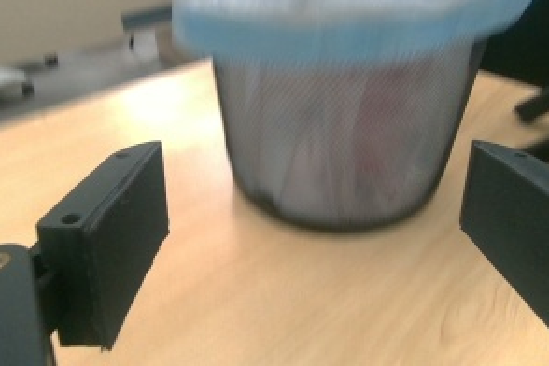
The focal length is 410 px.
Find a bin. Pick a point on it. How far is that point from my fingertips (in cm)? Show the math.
Where the fingertips would meet: pixel (307, 169), depth ≈ 11.4 cm
Bin: pixel (344, 142), depth ≈ 25.9 cm
Forward = object depth − fingertip depth = 25.9 − 11.4 = 14.5 cm
Right of the fingertips ≈ 3.6 cm
Down from the fingertips ≈ -0.7 cm
Straight-line distance = √(forward² + right² + down²) = √(14.5² + 3.6² + (-0.7)²) = 15.0 cm
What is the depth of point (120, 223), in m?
0.076
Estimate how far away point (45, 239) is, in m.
0.065
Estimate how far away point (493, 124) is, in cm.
44.9
